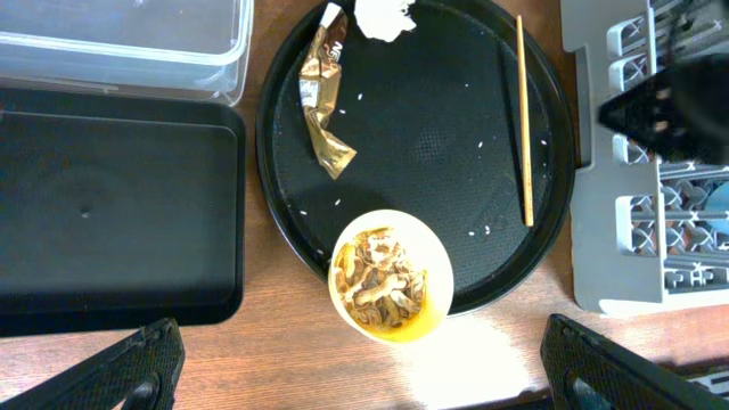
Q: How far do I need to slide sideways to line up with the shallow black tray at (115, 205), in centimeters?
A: Left 22.1cm
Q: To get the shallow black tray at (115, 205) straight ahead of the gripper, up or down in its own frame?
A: Down
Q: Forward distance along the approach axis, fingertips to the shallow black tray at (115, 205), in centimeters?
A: 22.0cm
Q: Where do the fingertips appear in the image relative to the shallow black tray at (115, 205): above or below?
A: Below
